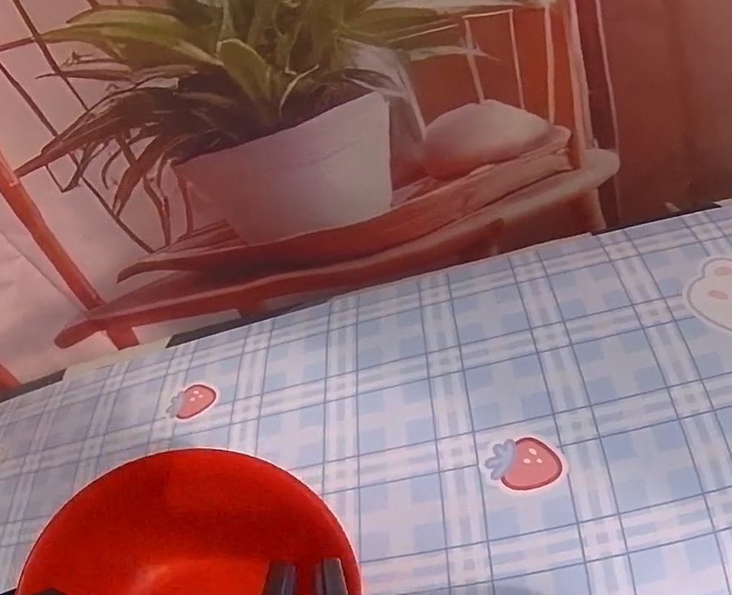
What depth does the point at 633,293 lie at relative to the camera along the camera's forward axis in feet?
0.956

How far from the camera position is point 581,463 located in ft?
0.778

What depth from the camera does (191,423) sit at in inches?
12.81

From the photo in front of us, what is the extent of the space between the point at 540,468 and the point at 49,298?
418 mm

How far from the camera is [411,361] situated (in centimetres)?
30.7

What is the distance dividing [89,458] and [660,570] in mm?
307

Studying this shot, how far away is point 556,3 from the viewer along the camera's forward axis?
1.152 feet

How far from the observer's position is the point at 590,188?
0.451 m

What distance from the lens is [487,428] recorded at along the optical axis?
264mm

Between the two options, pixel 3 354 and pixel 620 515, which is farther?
pixel 3 354

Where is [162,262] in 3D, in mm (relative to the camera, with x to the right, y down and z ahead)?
(-155, -30, 469)

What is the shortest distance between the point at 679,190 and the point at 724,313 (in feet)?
0.758

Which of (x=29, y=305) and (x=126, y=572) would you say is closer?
(x=126, y=572)

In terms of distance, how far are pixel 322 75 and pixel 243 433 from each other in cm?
22.0

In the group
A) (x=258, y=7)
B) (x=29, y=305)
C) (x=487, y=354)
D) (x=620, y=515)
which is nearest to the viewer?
(x=620, y=515)

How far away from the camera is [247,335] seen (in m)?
0.371

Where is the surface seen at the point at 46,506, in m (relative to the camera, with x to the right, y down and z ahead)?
(-0.187, 0.117, 0.317)

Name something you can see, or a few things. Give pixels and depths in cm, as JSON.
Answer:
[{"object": "red bowls", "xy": [183, 529], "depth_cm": 19.2}]
